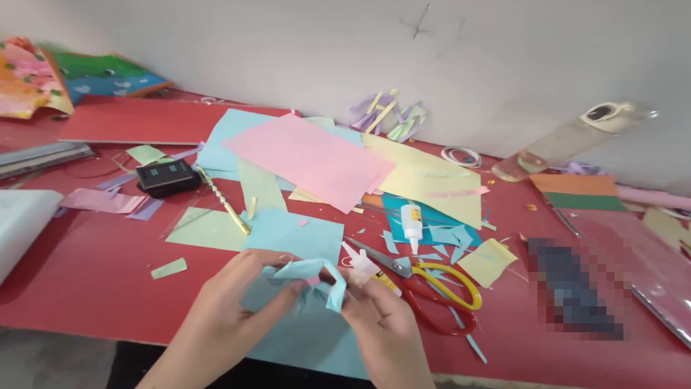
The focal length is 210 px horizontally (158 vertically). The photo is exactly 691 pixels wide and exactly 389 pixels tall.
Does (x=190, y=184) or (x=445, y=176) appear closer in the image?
(x=190, y=184)

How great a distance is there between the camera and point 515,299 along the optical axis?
0.347 metres

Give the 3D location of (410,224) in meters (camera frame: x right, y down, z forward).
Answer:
(0.098, 0.061, 0.355)

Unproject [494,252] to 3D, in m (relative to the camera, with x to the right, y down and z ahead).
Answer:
(0.237, 0.125, 0.395)

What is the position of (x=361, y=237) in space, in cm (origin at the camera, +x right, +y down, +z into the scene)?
(2.1, 8.5, 33.0)

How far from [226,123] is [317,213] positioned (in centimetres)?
29.7

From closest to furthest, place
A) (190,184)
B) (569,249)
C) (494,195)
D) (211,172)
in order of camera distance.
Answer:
(190,184) < (211,172) < (569,249) < (494,195)

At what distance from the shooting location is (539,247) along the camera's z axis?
41.2cm

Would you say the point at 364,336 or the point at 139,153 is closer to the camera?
the point at 364,336

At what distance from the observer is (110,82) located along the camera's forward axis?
35.1 cm

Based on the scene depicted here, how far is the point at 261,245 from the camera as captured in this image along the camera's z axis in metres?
0.273

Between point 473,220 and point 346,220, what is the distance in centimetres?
25.0

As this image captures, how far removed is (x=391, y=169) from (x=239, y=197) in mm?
302

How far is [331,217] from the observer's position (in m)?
0.336

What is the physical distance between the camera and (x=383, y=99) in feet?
1.548

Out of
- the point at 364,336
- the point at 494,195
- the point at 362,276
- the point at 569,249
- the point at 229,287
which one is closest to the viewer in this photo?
the point at 229,287

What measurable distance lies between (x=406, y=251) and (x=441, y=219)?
0.114 m

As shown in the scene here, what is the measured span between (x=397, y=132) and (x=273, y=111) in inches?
11.61

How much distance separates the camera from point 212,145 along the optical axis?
345 mm

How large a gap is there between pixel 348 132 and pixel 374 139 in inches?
2.52

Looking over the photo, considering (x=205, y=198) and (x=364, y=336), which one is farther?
(x=205, y=198)

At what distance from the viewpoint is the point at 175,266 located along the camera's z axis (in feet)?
0.728

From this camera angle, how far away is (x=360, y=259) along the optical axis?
281 mm
